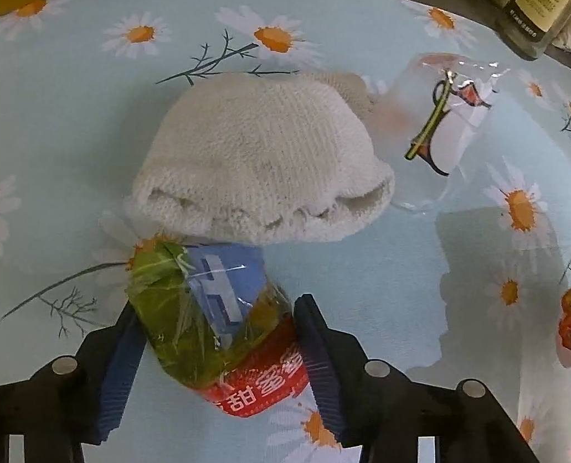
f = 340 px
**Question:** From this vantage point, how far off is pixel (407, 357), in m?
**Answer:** In this image, the depth of pixel (407, 357) is roughly 0.140 m.

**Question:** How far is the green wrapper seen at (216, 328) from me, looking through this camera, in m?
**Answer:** The image puts the green wrapper seen at (216, 328) at a depth of 0.101 m.

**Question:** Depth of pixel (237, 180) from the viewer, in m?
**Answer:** Pixel (237, 180) lies at roughly 0.093 m from the camera.

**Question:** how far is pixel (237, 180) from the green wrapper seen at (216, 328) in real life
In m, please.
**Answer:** The segment joining the green wrapper seen at (216, 328) and pixel (237, 180) has a length of 0.046 m.

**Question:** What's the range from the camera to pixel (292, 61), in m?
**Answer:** Along the camera's viewing axis, pixel (292, 61) is 0.169 m out.

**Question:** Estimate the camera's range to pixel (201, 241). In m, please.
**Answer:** The camera's distance to pixel (201, 241) comes out to 0.113 m.

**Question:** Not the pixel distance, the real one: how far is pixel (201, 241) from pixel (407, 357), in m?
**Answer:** Taking depth into account, pixel (201, 241) and pixel (407, 357) are 0.103 m apart.

